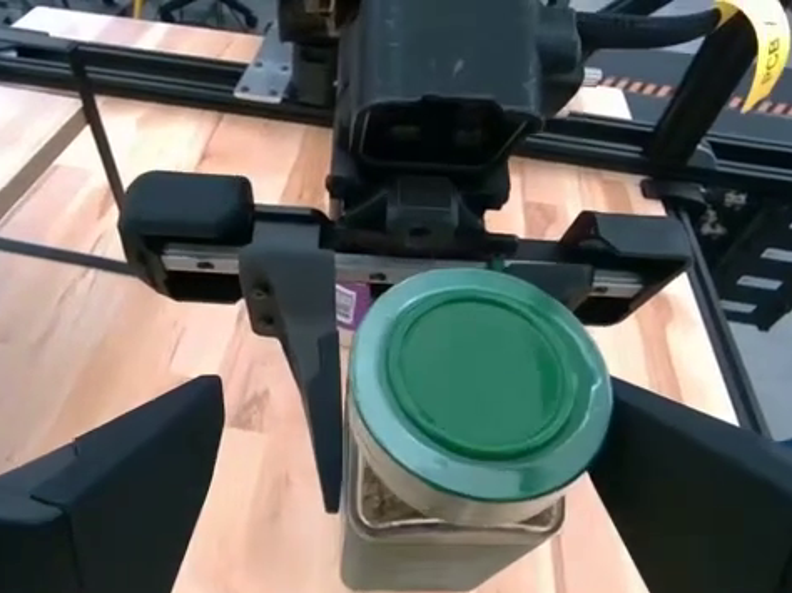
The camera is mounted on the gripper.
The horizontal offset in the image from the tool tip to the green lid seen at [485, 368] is 1.3 centimeters right.
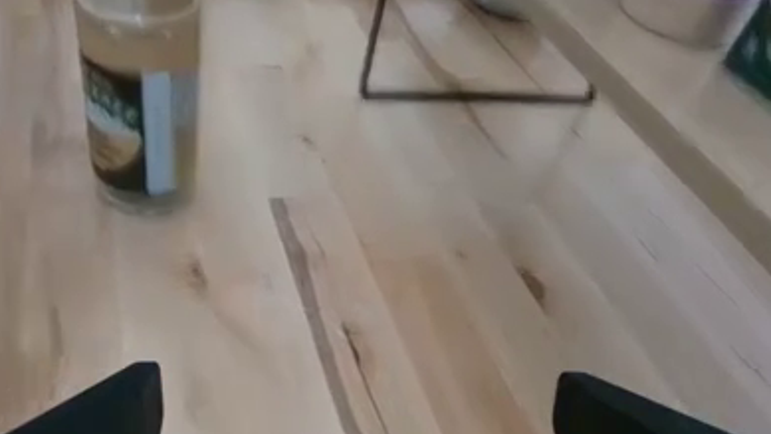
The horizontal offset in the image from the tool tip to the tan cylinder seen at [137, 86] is 8.8 centimeters left.
